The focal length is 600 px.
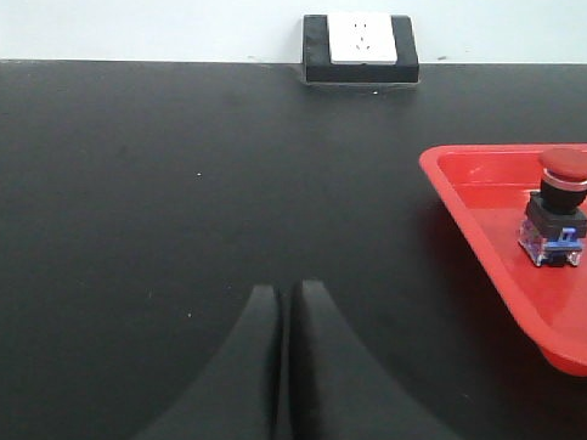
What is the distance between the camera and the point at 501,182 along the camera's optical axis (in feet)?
1.716

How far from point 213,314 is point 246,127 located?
307mm

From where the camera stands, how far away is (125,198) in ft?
1.613

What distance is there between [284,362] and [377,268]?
0.115 metres

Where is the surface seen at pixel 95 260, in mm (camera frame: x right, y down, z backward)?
(-136, 28, -416)

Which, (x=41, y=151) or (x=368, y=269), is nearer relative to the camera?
(x=368, y=269)

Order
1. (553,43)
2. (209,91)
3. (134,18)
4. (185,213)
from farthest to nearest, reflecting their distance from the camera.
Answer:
1. (553,43)
2. (134,18)
3. (209,91)
4. (185,213)

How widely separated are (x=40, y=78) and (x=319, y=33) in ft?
1.184

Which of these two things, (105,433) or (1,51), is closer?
(105,433)

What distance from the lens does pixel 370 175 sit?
21.33 inches

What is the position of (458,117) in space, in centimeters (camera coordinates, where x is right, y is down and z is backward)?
(18.7, -11.6, -67.5)

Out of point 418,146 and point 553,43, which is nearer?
point 418,146

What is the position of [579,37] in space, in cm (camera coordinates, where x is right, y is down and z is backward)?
(40.8, -26.2, -85.1)

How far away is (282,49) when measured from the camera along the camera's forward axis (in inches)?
32.84

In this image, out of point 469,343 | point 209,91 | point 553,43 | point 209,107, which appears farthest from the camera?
point 553,43

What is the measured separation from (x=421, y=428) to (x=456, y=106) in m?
0.676

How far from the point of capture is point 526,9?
82.5 centimetres

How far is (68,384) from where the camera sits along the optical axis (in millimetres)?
321

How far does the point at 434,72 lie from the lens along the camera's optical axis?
2.689 ft

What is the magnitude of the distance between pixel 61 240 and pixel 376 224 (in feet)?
0.769

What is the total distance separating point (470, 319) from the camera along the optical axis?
1.230 ft

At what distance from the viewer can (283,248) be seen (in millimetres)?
437

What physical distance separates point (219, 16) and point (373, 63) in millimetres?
224
